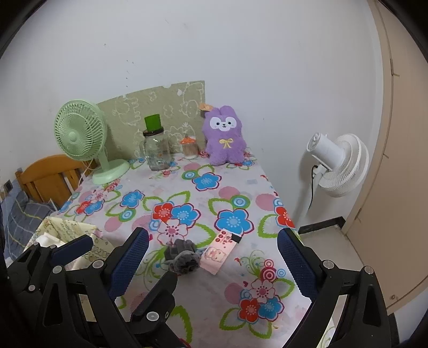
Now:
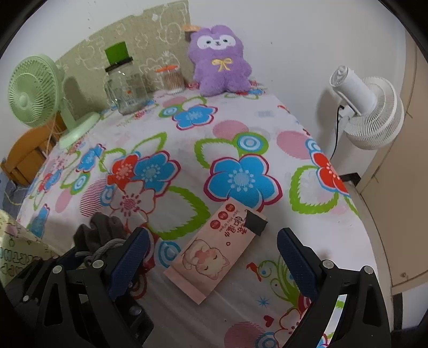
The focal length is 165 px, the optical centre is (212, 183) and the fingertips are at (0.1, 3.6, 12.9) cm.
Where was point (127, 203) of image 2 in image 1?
[171, 230]
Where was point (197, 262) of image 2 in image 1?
[212, 256]
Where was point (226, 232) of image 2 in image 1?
[223, 242]
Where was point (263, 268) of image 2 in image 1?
[242, 260]
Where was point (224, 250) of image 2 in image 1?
[223, 250]
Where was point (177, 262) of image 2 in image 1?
[202, 256]
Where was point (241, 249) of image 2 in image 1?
[230, 249]
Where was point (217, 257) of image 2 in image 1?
[220, 253]
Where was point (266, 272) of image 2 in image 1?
[243, 261]
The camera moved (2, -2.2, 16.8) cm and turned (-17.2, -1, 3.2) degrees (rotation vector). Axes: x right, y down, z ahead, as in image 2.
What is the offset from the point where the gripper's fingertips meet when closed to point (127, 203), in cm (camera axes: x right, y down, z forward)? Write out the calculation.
In image 1: (171, 230)
Lens distortion: too large to triangulate
Depth ≈ 17.4 cm
Right of the camera ≈ -9.9 cm
Down from the camera ≈ 2.4 cm
Offset = (right, down, depth) − fingertips = (-9.9, 2.4, 17.4) − (0.1, 3.6, 12.9) = (-10.0, -1.2, 4.5) cm
Would closing now pinch that exact spot? no
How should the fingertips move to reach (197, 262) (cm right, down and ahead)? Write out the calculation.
In image 1: (212, 256)
Lens distortion: small
With the camera's turn undone = (212, 256) rotated by (17.2, 1, -3.2) degrees = (217, 202)
Parallax in y = 202 − 262 = -60 px
Pixels from centre = 202 − 183 = 19 px
Depth = (focal length × move down − pixels from centre × move ahead) / parallax = (165 × (-2.2) − 19 × 16.8) / (-60) = (-363 − 319.2) / (-60) = -682.2 / (-60) = 11.4 cm
Right of the camera ≈ -1.1 cm
Down from the camera ≈ 6.0 cm
Offset = (right, down, depth) − fingertips = (-1.1, 6.0, 11.4) − (0.1, 3.6, 12.9) = (-1.2, 2.4, -1.5) cm
Would closing now pinch that exact spot? no
